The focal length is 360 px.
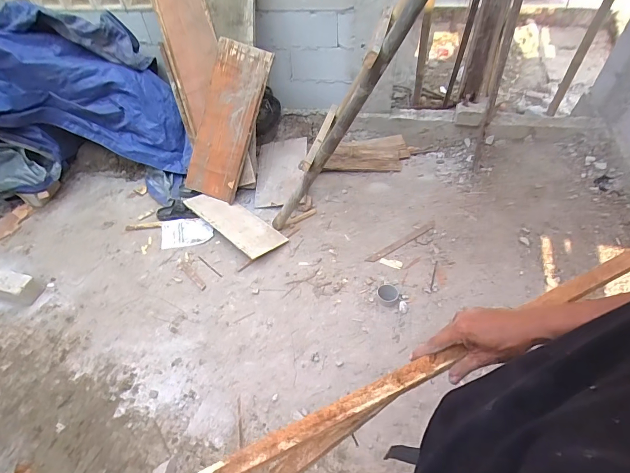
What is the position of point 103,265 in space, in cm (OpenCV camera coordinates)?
(-104.6, 14.5, 176.6)

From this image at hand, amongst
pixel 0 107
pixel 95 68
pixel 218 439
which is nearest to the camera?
pixel 218 439

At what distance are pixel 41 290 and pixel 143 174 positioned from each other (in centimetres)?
85.7

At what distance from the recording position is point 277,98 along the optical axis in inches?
94.43

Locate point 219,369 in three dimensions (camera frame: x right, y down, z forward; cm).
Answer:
(-37.7, 52.6, 141.8)

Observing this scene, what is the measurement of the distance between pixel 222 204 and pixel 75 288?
800 millimetres

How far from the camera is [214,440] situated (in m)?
1.252

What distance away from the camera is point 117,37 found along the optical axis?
6.323 ft

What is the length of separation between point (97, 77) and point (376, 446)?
2174 mm

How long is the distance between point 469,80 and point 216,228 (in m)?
1.859

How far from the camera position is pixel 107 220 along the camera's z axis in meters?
1.959

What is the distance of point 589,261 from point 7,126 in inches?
115.65

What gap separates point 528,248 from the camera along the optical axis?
1777 millimetres

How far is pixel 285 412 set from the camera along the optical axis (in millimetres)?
1297

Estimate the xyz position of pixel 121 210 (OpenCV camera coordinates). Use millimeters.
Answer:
(-1078, -145, 1989)

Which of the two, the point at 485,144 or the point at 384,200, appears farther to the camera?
the point at 485,144

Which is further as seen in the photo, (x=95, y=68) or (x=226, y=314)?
(x=95, y=68)

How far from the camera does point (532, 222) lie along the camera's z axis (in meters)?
1.865

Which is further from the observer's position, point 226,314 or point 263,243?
point 263,243

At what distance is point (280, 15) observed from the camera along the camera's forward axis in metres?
2.060

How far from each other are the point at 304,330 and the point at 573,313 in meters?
1.169

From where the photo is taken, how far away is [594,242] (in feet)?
5.761

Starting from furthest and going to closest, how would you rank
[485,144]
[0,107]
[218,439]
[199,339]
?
[485,144], [0,107], [199,339], [218,439]
